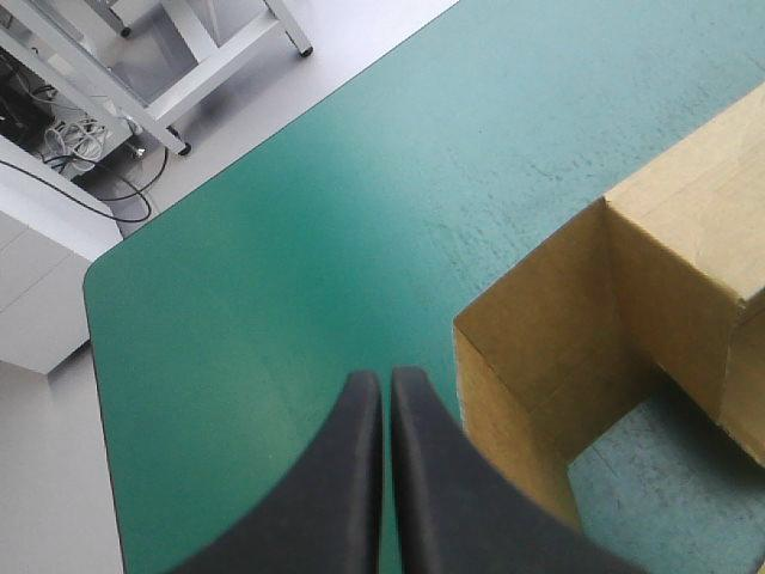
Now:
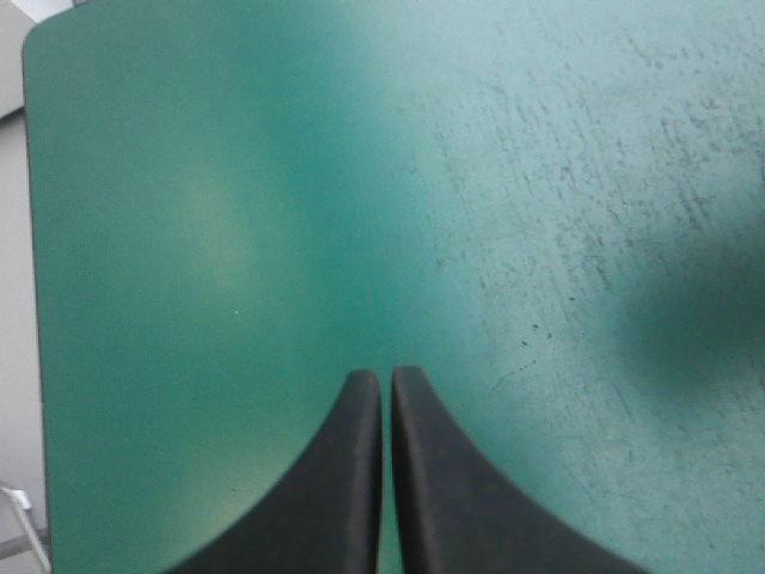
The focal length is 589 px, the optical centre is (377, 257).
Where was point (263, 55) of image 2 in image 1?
[263, 244]
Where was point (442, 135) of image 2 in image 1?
[408, 270]
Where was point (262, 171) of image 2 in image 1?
[275, 333]
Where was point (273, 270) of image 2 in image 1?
[295, 412]
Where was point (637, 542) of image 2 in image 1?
out of view
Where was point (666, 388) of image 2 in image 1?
[631, 435]
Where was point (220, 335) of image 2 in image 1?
[261, 478]
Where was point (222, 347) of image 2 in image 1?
[264, 488]
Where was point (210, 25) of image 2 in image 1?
[222, 232]
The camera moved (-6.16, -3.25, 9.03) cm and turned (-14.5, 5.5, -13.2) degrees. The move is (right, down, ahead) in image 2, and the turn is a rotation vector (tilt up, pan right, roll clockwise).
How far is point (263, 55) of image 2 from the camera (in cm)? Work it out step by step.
In image 1: (263, 244)
Lens distortion: small
Without the rotation = (263, 244) rotated by (14.5, -5.5, 13.2) degrees = (221, 55)
Parallax in x = 221 - 263 = -42 px
Pixels from centre = 221 - 377 = -156 px
Depth = (focal length * move right - pixels from centre * move ahead) / parallax = (589 * (-6.16) - (-156) * 9.03) / (-42) = (-3628.24 - (-1408.68)) / (-42) = -2219.56 / (-42) = 52.8 cm
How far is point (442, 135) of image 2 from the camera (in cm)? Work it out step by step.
In image 1: (408, 270)
Lens distortion: small
Without the rotation = (408, 270) rotated by (14.5, -5.5, 13.2) degrees = (365, 120)
Parallax in x = 365 - 442 = -77 px
Pixels from centre = 365 - 377 = -12 px
Depth = (focal length * move right - pixels from centre * move ahead) / parallax = (589 * (-6.16) - (-12) * 9.03) / (-77) = (-3628.24 - (-108.36)) / (-77) = -3519.88 / (-77) = 45.7 cm
